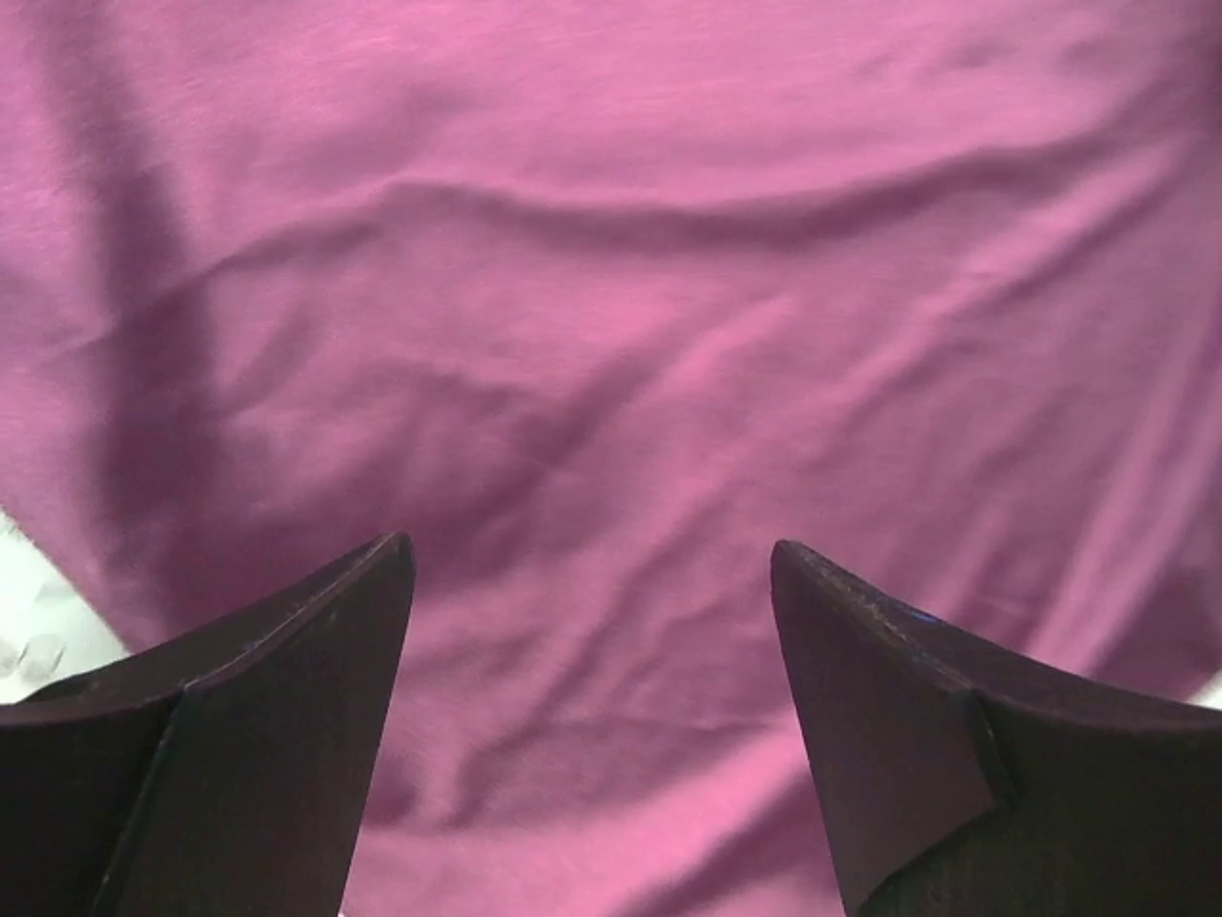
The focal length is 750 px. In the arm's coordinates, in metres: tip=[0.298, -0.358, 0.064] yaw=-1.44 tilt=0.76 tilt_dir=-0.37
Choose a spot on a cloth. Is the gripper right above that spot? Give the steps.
Cloth: pixel (604, 297)
Going straight down, the gripper lands at: (526, 507)
Gap right in the picture ~ 0.019 m
Gap up in the picture ~ 0.050 m
Picture right, in the arm's axes = (cos(yaw), sin(yaw)) = (cos(-1.44), sin(-1.44)) = (0.130, -0.991)
Picture up, in the arm's axes = (-sin(yaw), cos(yaw)) = (0.991, 0.130)
Move = gap right * picture right + gap up * picture up = 0.019 * (0.130, -0.991) + 0.050 * (0.991, 0.130) = (0.052, -0.012) m
Target = tip + move = (0.298, -0.358) + (0.052, -0.012) = (0.350, -0.370) m
Distance to move = sqrt(0.052**2 + (-0.012)**2) = 0.053 m
Lined up (within 0.02 m)? 0.053 >= 0.02, so no
